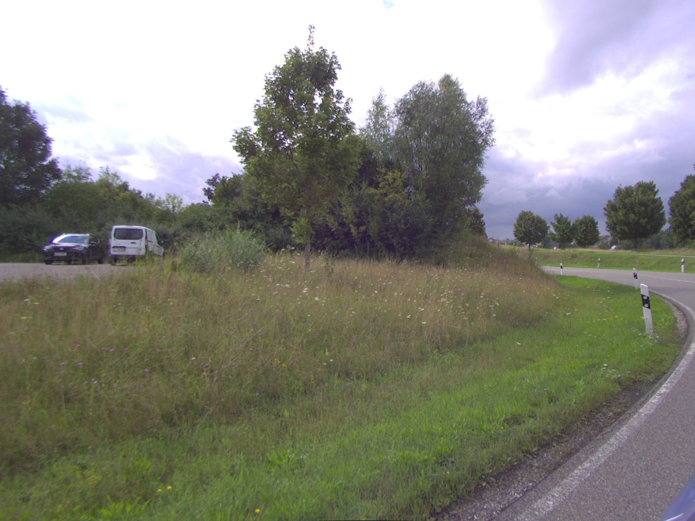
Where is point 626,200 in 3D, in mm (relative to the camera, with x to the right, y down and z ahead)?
(37792, -7875, 56704)

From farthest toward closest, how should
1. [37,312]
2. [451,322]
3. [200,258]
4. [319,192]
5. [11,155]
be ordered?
[11,155] → [319,192] → [200,258] → [451,322] → [37,312]

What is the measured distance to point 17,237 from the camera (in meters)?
25.2

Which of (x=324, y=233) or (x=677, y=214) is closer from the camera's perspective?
(x=324, y=233)

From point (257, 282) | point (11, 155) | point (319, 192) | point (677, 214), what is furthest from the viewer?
point (677, 214)

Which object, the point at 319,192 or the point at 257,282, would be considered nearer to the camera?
the point at 257,282

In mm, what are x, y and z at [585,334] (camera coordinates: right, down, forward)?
(5034, 1496, 8901)

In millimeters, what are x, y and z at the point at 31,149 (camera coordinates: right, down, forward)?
(-21699, -7363, 30611)

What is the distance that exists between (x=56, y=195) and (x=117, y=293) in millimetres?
30023

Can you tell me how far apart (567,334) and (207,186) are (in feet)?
135

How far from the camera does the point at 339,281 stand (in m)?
11.6

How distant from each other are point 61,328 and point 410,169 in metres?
20.8

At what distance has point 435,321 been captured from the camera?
25.4 ft

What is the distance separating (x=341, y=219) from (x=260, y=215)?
678cm

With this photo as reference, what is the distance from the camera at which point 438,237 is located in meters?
23.7

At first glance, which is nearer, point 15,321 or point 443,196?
point 15,321

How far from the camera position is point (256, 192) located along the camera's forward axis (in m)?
28.2

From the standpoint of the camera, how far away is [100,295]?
6.38 m

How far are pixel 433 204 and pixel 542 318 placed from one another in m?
13.9

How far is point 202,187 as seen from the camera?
42645 millimetres

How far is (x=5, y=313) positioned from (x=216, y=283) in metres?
3.45

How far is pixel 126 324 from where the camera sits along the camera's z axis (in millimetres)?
6194

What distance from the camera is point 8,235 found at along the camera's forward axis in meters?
24.9
